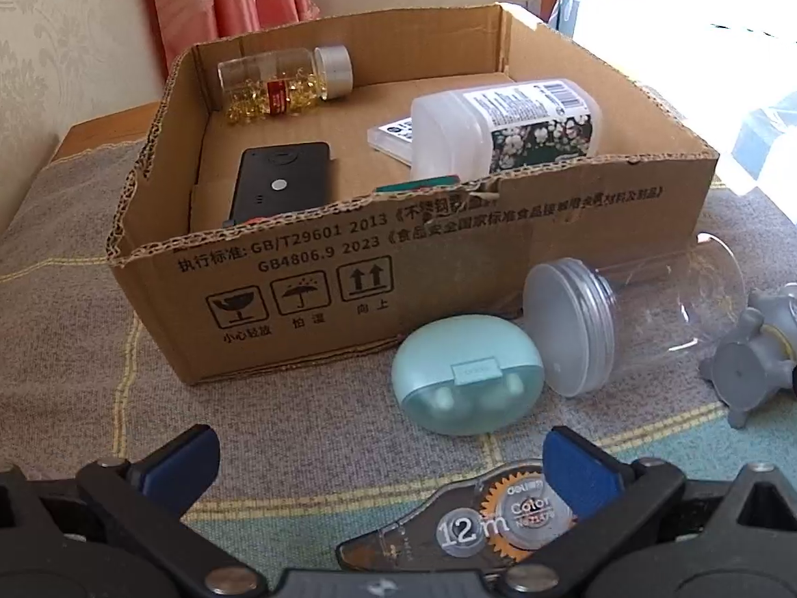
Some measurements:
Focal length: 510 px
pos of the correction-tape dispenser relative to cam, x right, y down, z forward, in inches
(1.3, 2.9, 6.4)

